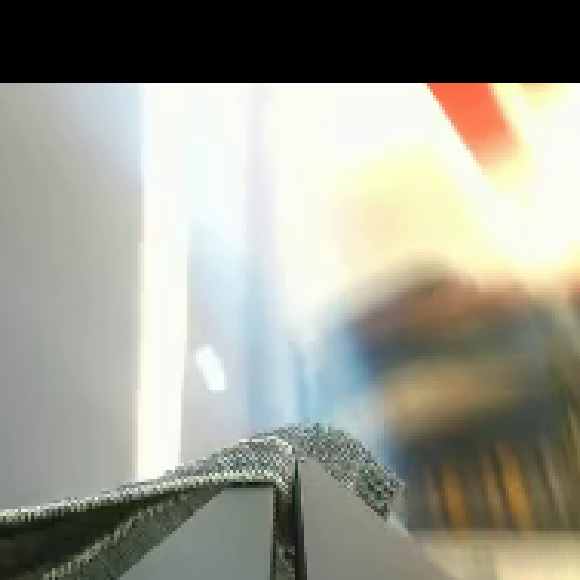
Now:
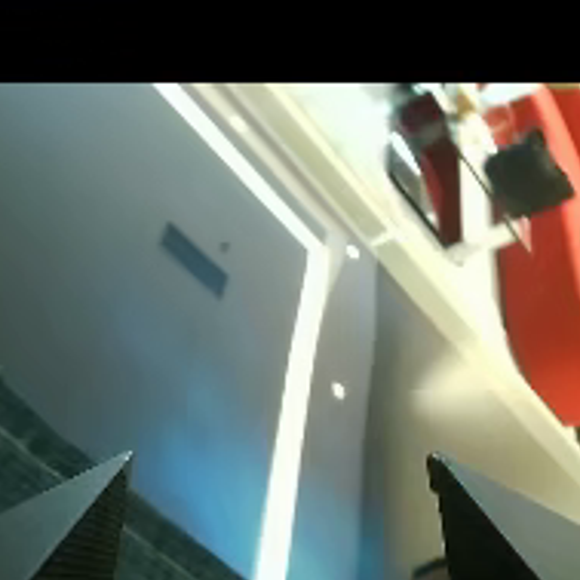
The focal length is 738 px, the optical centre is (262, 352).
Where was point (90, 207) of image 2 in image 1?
out of view
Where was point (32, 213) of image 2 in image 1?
out of view
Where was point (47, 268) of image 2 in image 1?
out of view
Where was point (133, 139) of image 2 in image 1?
out of view
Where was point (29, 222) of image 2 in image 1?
out of view
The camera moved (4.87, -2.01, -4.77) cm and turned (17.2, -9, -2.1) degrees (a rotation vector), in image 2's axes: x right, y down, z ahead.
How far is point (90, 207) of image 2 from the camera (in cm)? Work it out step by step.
In image 1: out of view, so can't triangulate
Depth by eye: about 47.9 cm
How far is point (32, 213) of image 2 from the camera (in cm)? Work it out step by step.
In image 1: out of view, so can't triangulate
Depth by eye: about 43.8 cm
